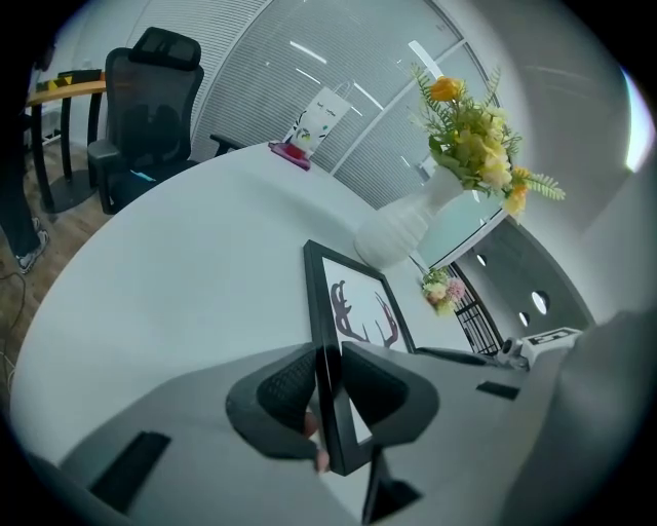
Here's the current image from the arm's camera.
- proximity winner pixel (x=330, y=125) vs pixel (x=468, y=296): pixel (x=330, y=125)
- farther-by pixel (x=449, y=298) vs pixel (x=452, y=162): 20 cm
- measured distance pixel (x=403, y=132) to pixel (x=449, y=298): 117 cm
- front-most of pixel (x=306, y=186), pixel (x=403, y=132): pixel (x=306, y=186)
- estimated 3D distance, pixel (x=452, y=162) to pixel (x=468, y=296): 241 cm
